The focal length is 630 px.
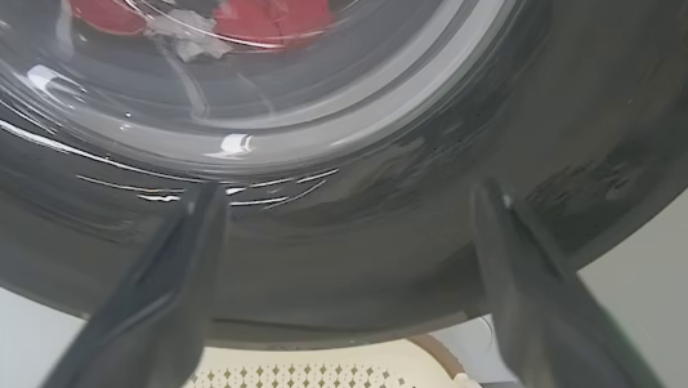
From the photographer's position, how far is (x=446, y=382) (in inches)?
18.85

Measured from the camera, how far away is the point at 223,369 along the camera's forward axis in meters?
0.505

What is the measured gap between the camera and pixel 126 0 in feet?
1.301

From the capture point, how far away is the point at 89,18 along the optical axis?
15.24 inches

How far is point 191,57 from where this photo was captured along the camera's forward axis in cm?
39.6

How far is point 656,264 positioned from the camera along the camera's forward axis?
814 millimetres

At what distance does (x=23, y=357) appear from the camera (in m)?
0.503

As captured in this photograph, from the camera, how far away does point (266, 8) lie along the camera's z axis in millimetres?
405

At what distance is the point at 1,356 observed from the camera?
1.631 feet
